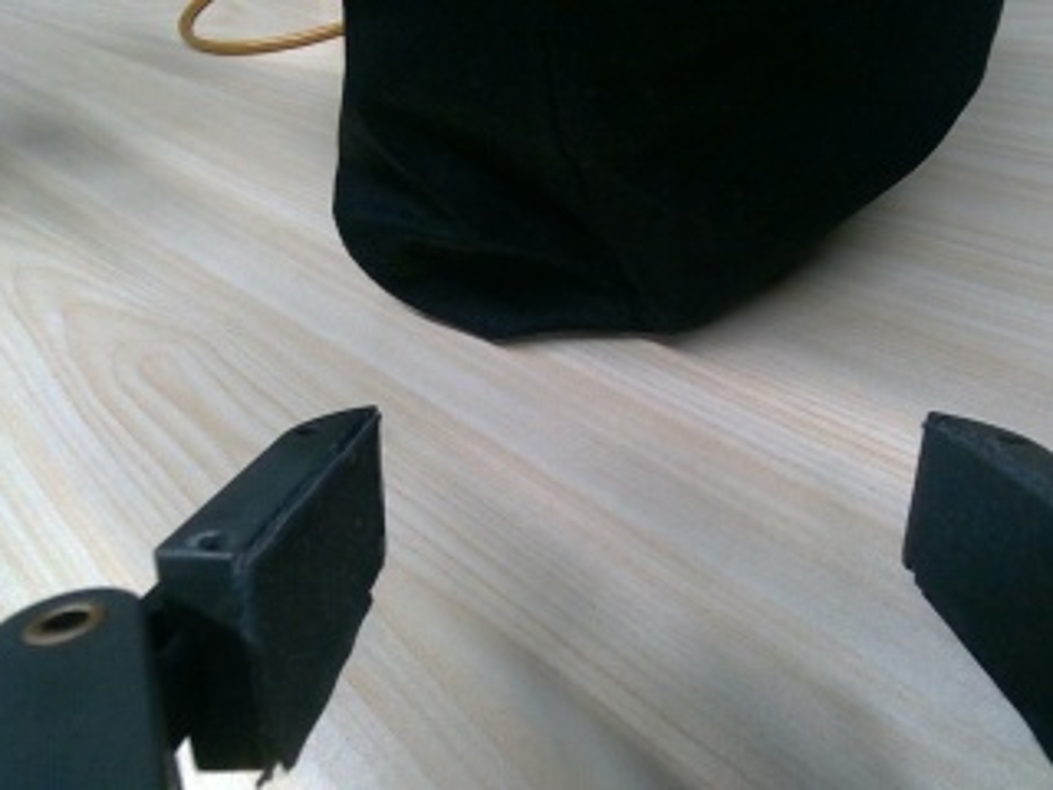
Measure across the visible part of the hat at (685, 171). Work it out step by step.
Actual size ≈ 13.7 cm
Edges: (337, 171), (909, 171)
Apparent size = 909 - 337 = 572 px
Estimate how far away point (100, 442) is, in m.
0.193
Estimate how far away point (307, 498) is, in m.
0.073
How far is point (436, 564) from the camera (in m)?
0.150
